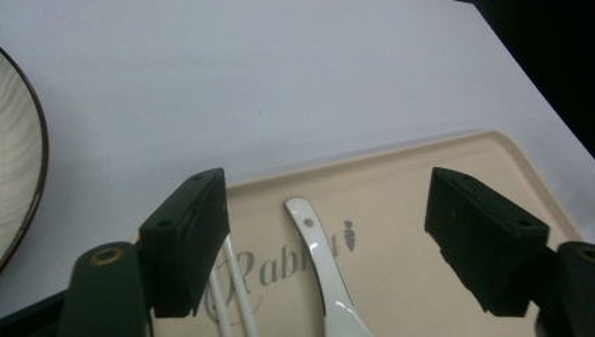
Operator: Let me know the depth of the glossy white ceramic soup spoon at (326, 270). Give it in inches.
Robot: About 6.7 inches
Operator: which one closer to camera, the surface at (249, 170) or the surface at (271, 63)?
Robot: The surface at (249, 170)
Operator: The surface at (395, 164) — depth in inches?
Robot: About 9.6 inches
